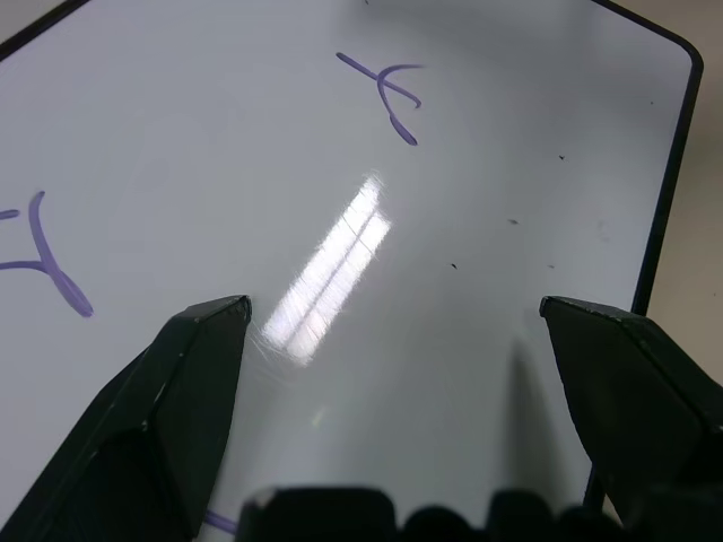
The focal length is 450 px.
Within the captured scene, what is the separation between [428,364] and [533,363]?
1.10 inches

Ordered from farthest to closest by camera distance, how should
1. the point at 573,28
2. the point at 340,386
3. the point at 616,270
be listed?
the point at 573,28
the point at 616,270
the point at 340,386

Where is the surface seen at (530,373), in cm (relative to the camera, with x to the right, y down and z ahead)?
(4.3, 2.5, 11.3)

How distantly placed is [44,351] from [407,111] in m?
0.123

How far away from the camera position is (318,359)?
0.349 ft

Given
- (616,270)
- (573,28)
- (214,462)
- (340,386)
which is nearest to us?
(214,462)

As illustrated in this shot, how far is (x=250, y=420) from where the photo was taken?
98 millimetres

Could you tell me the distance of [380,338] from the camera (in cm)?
11.1

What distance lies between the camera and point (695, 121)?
16.8 centimetres

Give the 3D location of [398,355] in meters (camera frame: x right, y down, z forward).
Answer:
(0.009, 0.020, 0.110)

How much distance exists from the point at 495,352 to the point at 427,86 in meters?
0.096

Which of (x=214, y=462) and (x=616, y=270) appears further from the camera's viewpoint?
(x=616, y=270)

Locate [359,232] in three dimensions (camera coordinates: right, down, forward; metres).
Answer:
(-0.001, -0.012, 0.125)

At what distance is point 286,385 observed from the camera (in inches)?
4.04

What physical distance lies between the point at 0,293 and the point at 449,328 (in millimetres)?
108

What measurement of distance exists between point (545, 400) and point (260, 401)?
0.069 meters

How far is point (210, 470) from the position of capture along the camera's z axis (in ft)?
0.251

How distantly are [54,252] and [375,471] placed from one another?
93 millimetres

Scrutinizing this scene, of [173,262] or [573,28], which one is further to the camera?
[573,28]

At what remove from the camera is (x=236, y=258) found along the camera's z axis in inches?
4.52

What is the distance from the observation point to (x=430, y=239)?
127mm

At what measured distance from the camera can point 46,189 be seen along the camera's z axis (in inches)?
4.55

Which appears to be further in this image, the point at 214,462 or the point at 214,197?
the point at 214,197
